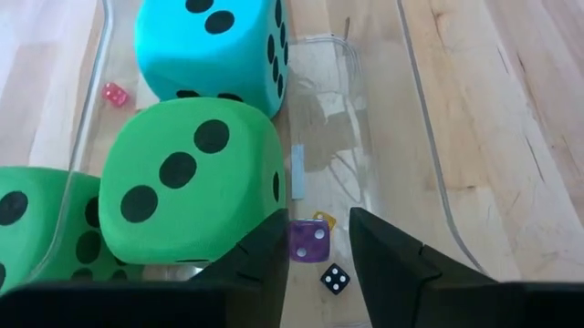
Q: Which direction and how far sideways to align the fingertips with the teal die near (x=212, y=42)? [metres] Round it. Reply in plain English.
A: The left/right gap between the gripper fingers and the teal die near (x=212, y=42) measures 0.05 m to the left.
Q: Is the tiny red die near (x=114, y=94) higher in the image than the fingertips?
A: Yes.
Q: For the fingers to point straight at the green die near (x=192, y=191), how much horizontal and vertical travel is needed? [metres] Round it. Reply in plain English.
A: Aligning the claw with the green die near (x=192, y=191) in the gripper's own frame takes 0.05 m to the left and 0.00 m up.
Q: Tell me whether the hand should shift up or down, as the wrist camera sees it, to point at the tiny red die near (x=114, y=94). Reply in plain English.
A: To face the tiny red die near (x=114, y=94) head-on, the arm should shift in its camera frame up.
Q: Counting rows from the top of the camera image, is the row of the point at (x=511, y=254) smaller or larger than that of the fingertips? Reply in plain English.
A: The row number is larger for the point at (x=511, y=254).
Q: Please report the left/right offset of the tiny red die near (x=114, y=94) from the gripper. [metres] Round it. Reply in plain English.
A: Centering the tool tip on the tiny red die near (x=114, y=94) calls for a sideways translation of 0.16 m to the left.
